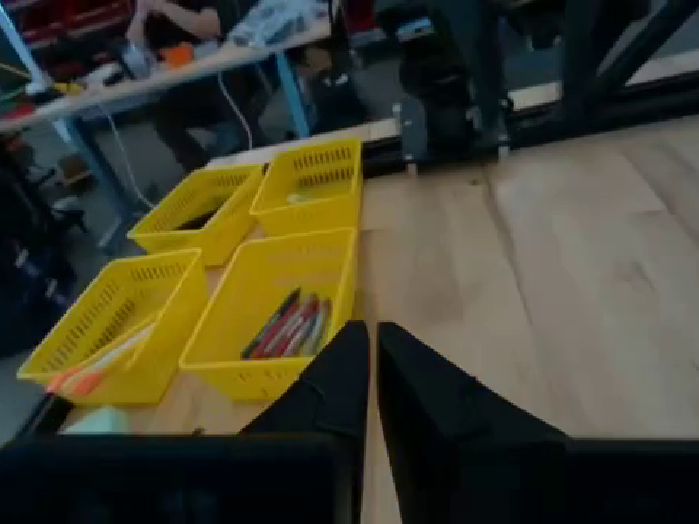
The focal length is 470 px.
1. Can you tell me whether point (x=131, y=189) or point (x=356, y=224) is closer to the camera?
point (x=356, y=224)
2. Which of these two is further from the camera: point (x=645, y=217), point (x=450, y=114)?
point (x=450, y=114)
3. Please tell me the depth of point (x=564, y=428) as seen from the camera. I need it in millimeters. A rough figure will do.
approximately 283 millimetres
4. How far back from the lens is point (x=447, y=127) (millimeters)? A rough figure will do.
approximately 558 millimetres
5. Depth reading at point (x=115, y=64) (millimeters)? A rough figure will do.
approximately 2268 millimetres
6. Could you tell me how far apart point (x=645, y=217) and point (x=447, y=127) really are (millimeters)? A rough figure will do.
approximately 235 millimetres
